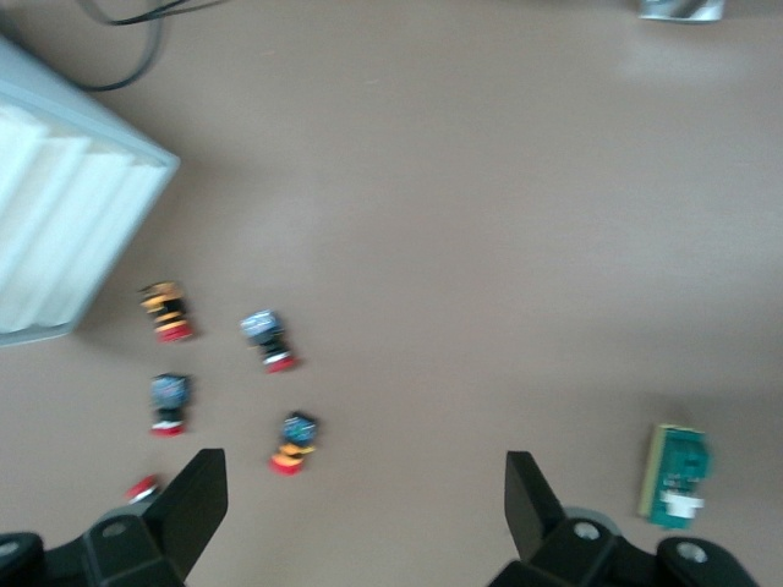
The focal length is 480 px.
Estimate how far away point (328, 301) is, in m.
0.615
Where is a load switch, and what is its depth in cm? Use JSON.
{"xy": [675, 475], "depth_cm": 55.3}
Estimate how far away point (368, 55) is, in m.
0.590
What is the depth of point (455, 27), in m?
0.580
